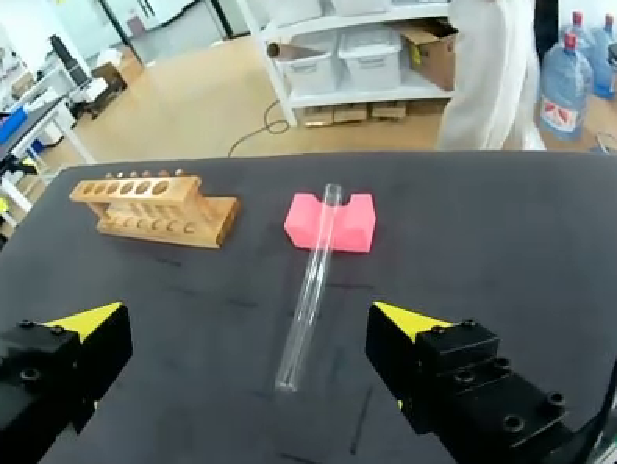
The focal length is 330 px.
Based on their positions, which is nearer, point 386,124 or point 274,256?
point 274,256

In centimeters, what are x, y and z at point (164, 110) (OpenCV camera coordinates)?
(-123.0, -104.7, 252.3)

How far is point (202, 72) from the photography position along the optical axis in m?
2.808

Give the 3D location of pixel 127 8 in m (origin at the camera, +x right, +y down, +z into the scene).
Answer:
(-2.356, -2.984, 3.181)

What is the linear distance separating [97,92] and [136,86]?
0.500 m

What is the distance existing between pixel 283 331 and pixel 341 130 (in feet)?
5.025

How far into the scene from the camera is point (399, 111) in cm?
156.6

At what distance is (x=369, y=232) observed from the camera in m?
0.301

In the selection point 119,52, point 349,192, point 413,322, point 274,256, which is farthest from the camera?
point 119,52

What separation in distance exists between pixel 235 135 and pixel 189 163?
1.552 m

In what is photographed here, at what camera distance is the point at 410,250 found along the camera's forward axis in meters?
0.309

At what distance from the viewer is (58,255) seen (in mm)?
444

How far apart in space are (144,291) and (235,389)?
17.6 cm

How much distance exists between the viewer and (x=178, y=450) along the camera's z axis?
0.236 meters

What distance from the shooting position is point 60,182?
0.611 meters

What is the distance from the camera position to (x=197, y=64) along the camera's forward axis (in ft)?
9.896

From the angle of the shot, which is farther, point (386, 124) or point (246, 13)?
point (386, 124)
